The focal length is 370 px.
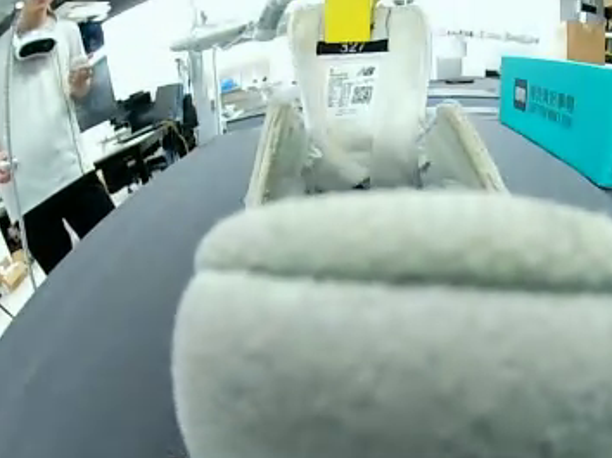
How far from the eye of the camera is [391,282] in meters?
0.039

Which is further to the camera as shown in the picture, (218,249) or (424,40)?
(424,40)

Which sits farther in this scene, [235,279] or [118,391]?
[118,391]

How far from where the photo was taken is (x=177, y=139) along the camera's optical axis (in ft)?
7.339

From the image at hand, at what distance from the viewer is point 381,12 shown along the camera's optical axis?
0.144 m

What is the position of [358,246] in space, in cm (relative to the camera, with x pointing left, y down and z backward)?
(-0.6, 0.2, -4.0)

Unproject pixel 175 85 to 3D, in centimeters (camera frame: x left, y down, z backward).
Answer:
(86.7, -92.7, -209.2)

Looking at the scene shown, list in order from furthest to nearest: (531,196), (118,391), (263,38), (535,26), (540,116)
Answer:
(535,26), (263,38), (540,116), (531,196), (118,391)

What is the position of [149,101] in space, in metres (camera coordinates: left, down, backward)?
(2.123, -1.736, -4.287)

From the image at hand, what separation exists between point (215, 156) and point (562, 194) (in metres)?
0.586

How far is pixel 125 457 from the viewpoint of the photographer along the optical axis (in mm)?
137

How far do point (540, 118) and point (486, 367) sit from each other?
543 mm

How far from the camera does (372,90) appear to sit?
0.518ft

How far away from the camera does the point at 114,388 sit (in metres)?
0.182

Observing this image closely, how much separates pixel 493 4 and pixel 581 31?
220.0 centimetres

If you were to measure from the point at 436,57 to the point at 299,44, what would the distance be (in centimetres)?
194.1

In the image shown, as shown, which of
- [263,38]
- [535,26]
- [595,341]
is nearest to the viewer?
[595,341]

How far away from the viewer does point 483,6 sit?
350.5cm

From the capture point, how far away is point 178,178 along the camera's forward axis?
59.5 cm

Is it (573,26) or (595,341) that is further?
(573,26)

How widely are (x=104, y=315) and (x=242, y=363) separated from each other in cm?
27.3

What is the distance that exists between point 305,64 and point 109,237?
374 mm

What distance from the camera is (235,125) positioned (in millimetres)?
1233
